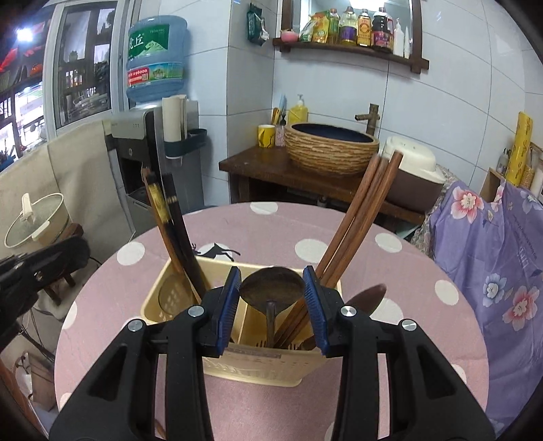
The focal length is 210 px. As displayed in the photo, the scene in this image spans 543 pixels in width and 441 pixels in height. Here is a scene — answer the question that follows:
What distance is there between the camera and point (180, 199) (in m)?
0.891

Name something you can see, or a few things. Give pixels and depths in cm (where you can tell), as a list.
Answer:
- cream utensil holder (251, 370): 15.4 cm
- dark wooden spoon (272, 288): 10.7 cm
- water dispenser (149, 136)
- stool (72, 231)
- pink dotted table (390, 271): 35.6 cm
- woven basin (331, 149): 62.4 cm

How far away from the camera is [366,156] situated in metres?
0.647

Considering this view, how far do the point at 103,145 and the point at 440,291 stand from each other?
4.221 ft

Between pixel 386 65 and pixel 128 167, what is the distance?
1306mm

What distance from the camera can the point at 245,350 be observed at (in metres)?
0.111

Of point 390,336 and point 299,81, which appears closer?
point 390,336

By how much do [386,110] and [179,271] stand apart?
105.8 centimetres

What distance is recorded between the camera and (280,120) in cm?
95.2

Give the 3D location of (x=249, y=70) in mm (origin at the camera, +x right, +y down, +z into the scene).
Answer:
(-101, -660, 755)

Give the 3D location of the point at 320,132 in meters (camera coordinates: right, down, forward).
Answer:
(0.225, -0.403, 0.894)

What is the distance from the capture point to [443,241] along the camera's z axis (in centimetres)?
49.5

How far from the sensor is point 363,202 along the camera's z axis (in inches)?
5.55

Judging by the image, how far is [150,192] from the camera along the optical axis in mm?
140

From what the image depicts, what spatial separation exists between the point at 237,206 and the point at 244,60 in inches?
26.35

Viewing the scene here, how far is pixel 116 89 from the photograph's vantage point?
0.644 meters

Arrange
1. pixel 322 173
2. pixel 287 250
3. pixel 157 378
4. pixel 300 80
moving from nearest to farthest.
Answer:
pixel 157 378
pixel 287 250
pixel 322 173
pixel 300 80

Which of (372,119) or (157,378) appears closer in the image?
(157,378)
